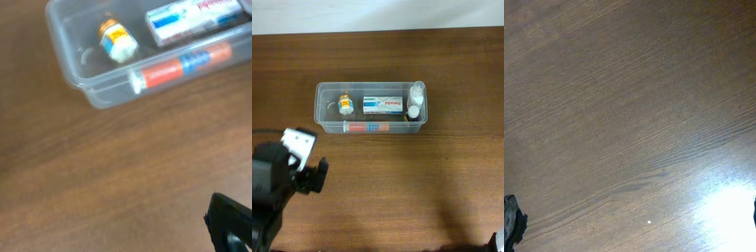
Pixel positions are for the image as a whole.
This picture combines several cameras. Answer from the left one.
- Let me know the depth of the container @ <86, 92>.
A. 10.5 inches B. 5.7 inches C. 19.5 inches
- A
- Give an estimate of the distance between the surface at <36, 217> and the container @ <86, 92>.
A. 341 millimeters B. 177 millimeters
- B
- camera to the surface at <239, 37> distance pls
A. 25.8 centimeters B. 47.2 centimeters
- A
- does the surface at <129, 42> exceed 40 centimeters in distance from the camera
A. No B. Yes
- A
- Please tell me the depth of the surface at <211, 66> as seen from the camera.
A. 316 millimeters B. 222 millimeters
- A
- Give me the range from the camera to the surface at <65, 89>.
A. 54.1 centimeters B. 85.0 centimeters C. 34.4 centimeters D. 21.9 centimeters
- C
